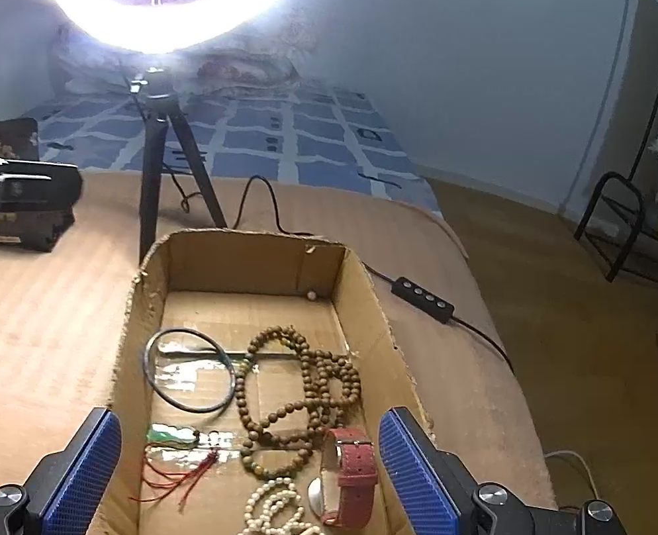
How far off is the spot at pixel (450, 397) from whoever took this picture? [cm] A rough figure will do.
32 cm.
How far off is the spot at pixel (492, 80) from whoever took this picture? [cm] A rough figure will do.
150 cm.
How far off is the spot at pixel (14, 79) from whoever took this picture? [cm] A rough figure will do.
75 cm.
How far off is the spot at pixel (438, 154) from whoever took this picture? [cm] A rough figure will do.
170 cm.
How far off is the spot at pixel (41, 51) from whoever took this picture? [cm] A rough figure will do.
83 cm.
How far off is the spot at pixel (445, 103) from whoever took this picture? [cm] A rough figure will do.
157 cm.
